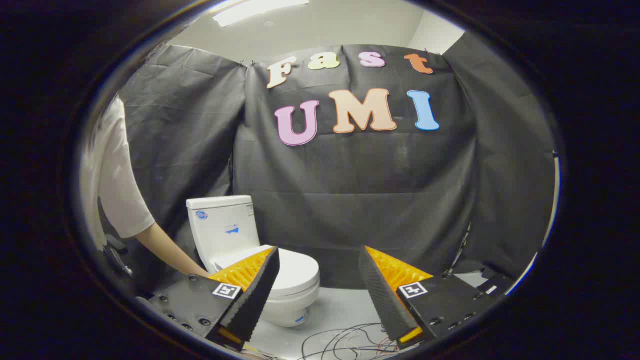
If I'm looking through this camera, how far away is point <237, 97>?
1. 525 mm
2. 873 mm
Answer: 2.
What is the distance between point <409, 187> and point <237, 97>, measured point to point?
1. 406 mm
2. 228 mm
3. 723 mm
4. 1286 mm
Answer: 4.
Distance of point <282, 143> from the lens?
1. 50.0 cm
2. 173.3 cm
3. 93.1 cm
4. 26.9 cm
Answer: 3.
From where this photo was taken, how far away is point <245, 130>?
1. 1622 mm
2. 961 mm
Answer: 2.
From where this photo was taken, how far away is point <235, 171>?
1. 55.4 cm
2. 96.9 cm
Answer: 2.
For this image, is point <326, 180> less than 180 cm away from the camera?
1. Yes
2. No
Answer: 1.
